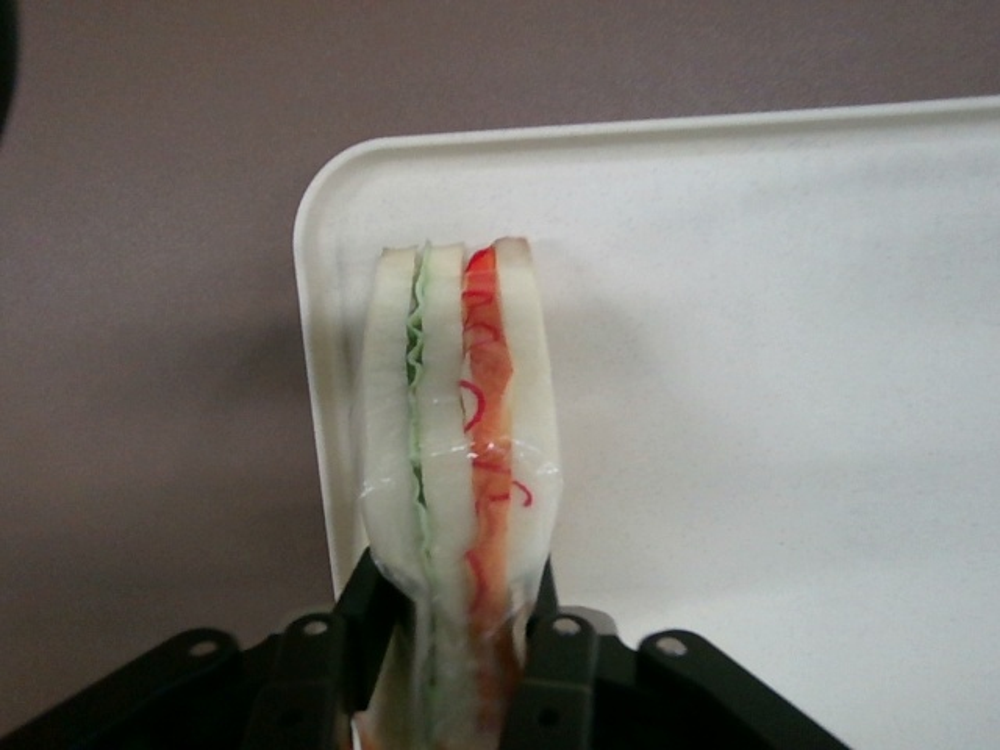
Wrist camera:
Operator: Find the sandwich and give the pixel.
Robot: <458, 453>
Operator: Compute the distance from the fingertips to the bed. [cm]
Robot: The camera can't see the bed from here.
